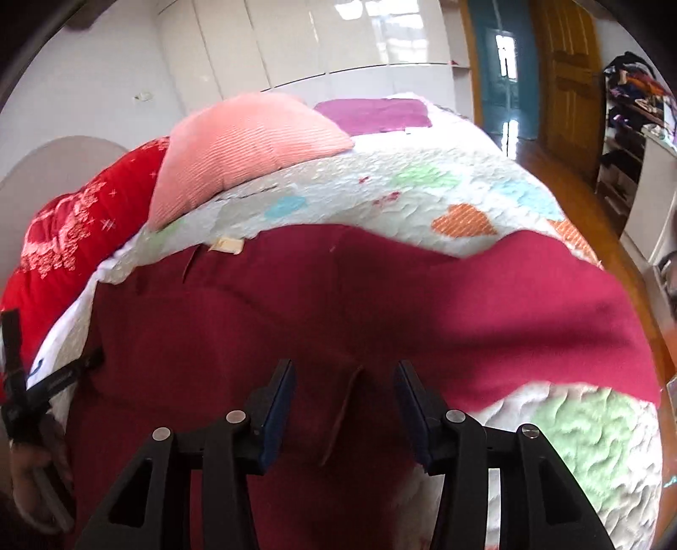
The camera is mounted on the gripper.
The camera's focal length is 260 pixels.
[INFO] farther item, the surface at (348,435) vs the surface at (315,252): The surface at (315,252).
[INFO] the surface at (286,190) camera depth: 357 mm.
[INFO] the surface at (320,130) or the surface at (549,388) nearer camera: The surface at (549,388).
